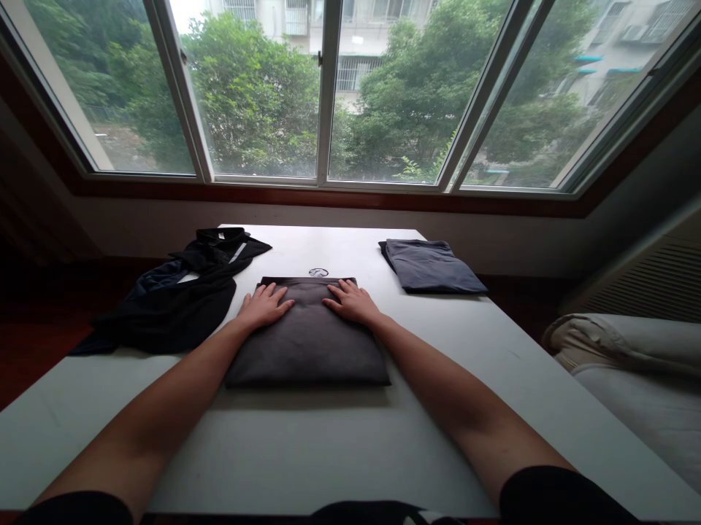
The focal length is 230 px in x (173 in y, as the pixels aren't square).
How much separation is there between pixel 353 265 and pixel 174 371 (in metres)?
0.586

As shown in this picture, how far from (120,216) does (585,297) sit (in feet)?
11.042

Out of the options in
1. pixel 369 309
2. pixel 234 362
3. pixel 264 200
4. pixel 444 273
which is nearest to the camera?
pixel 234 362

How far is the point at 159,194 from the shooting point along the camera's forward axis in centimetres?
128.8

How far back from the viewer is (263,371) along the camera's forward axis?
0.360 meters

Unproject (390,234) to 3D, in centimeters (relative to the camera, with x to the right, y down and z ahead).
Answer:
(16.8, -16.1, 103.4)

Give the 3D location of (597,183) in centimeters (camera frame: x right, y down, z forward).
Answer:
(142.9, -62.0, 156.8)

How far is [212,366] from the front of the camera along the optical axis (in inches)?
12.59

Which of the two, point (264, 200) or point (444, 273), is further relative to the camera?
point (264, 200)

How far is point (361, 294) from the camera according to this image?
21.80 inches

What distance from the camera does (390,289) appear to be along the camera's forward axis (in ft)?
2.221

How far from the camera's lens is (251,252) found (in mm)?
744

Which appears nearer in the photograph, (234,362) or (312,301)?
(234,362)

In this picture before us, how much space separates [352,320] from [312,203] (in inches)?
50.11

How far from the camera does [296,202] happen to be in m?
1.500

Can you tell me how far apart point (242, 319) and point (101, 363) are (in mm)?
273

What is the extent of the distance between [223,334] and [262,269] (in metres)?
0.353

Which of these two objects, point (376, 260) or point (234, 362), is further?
point (376, 260)

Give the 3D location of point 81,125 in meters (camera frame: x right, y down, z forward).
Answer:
(-1.548, -1.053, 1.082)

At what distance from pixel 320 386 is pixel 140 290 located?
527 millimetres

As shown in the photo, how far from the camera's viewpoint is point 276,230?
3.106ft

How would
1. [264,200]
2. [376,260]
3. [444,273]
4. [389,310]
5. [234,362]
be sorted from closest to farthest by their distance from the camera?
[234,362]
[389,310]
[444,273]
[376,260]
[264,200]

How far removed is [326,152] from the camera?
45.99 inches
